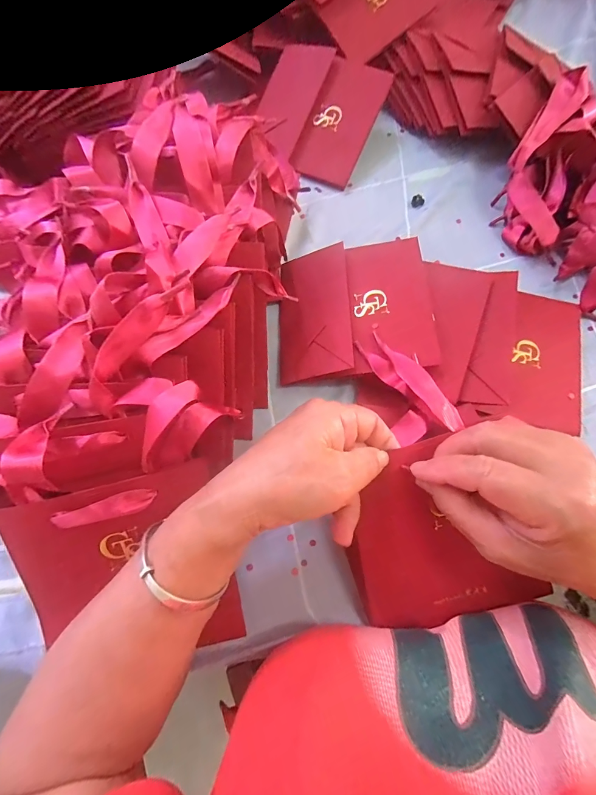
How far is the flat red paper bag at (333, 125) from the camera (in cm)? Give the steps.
Endpoints: (349, 61), (298, 174)
Real span ≈ 14.4 cm
Apparent span = √((349 - 298)² + (174 - 61)²) = 124 px
Focal length ≈ 340 px
Distance from the camera = focal length · real span / apparent span = 340 · 14.4 / 124 = 39.5 cm
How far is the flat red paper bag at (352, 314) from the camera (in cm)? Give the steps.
Endpoints: (279, 310), (433, 312)
Real span ≈ 14.4 cm
Apparent span = √((433 - 279)² + (312 - 310)²) = 154 px
Distance from the camera = focal length · real span / apparent span = 340 · 14.4 / 154 = 31.8 cm
